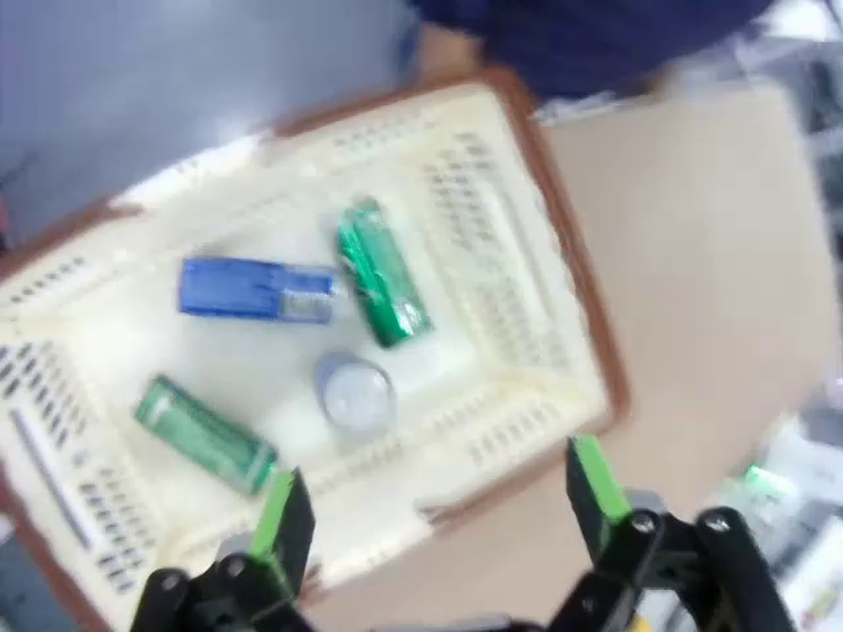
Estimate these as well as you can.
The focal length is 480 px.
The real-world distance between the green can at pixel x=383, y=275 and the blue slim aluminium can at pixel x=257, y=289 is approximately 10.7 centimetres.
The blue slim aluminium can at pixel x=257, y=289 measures 4.8 centimetres across.
